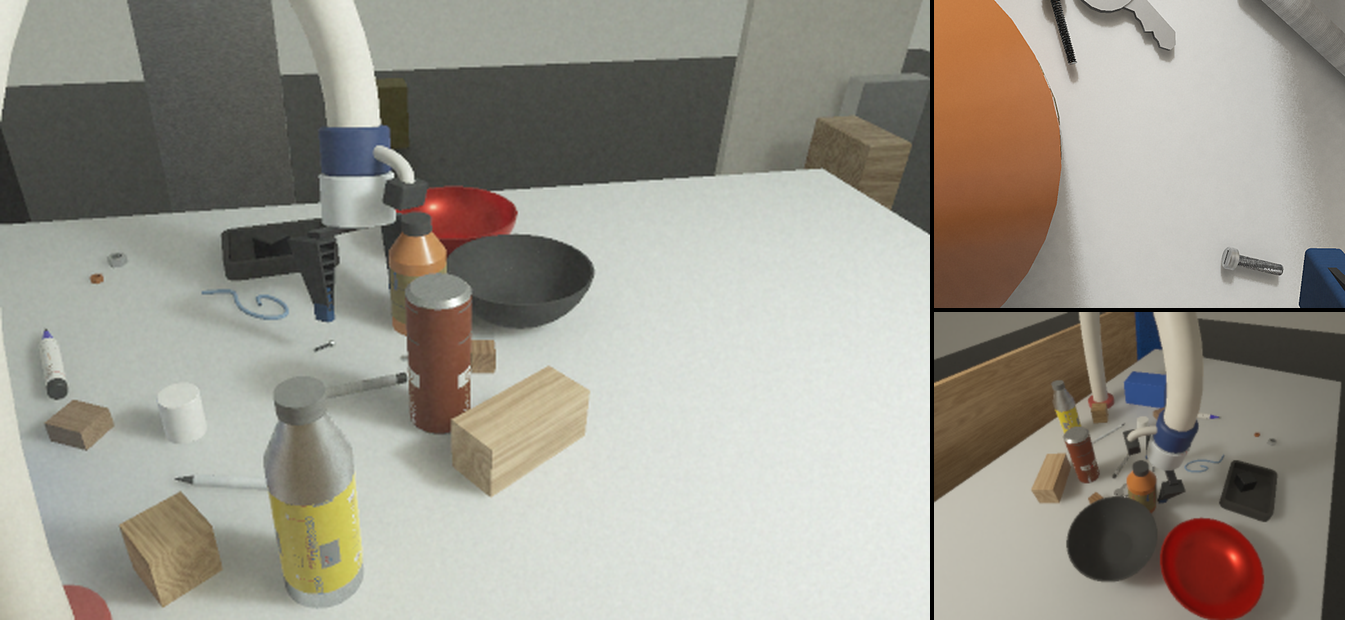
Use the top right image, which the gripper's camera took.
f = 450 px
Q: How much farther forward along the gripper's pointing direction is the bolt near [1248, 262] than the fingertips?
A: Roughly 1.2 inches.
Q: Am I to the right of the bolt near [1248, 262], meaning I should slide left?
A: No
